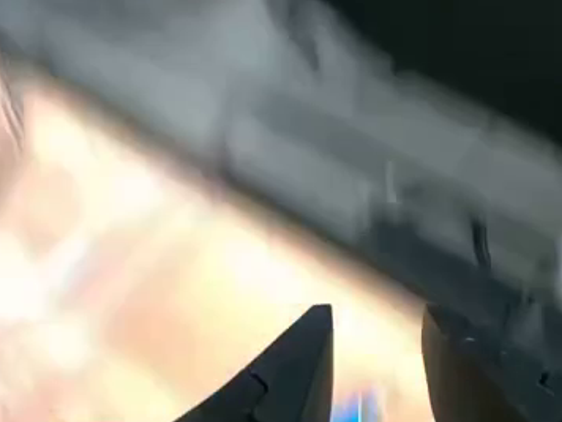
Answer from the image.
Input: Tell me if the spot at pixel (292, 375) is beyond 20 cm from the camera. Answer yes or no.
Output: No.
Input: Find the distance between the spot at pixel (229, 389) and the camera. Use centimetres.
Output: 6.9 cm.
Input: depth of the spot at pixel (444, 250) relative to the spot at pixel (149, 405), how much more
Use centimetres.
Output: 9.1 cm.
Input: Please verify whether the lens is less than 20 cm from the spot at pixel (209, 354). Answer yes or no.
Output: No.
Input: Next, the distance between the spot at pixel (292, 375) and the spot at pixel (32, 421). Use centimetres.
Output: 28.7 cm.
